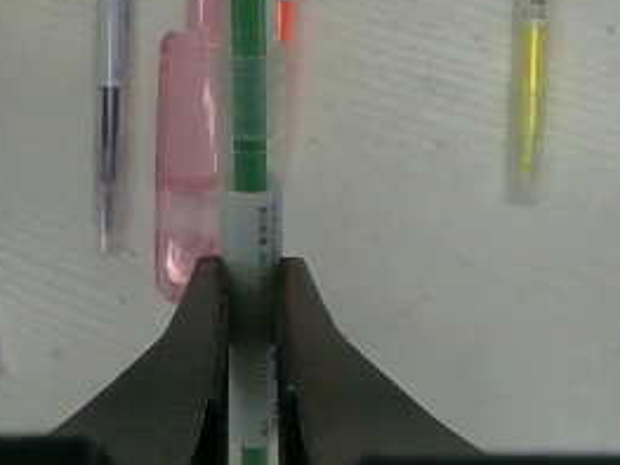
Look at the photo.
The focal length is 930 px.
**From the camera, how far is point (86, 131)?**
~11.6 in

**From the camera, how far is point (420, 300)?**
~11.4 in

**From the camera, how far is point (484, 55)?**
~11.2 in

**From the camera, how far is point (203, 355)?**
~4.1 in

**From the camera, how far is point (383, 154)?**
~11.3 in

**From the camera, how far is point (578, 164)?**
~11.1 in

